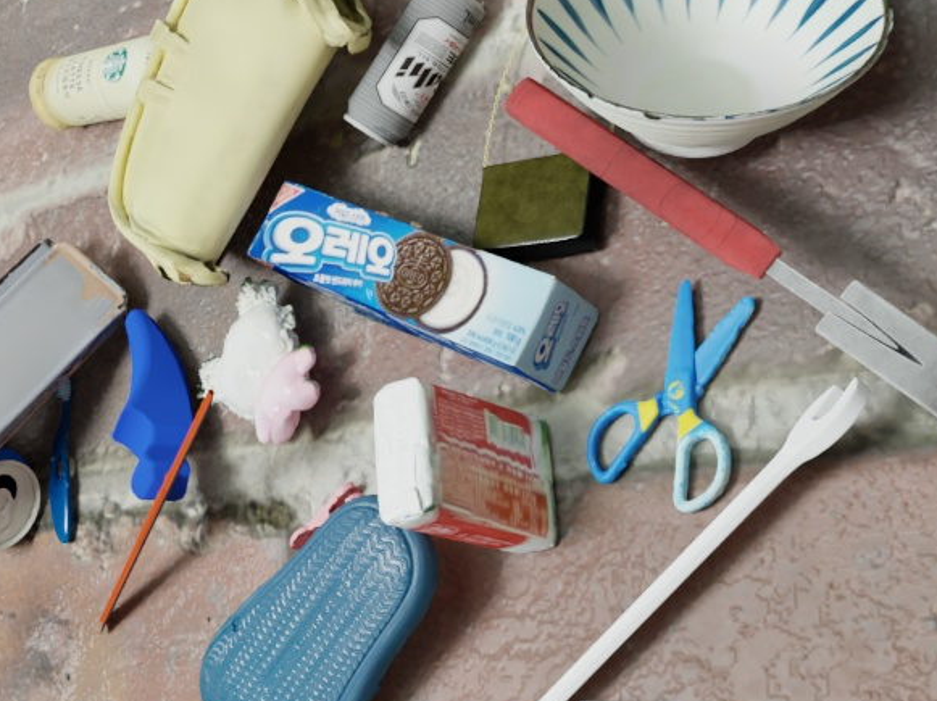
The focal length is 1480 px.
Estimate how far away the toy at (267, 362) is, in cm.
95.0
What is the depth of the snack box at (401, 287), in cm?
88.3
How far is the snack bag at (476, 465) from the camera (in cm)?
79.3
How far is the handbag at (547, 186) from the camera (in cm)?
87.2
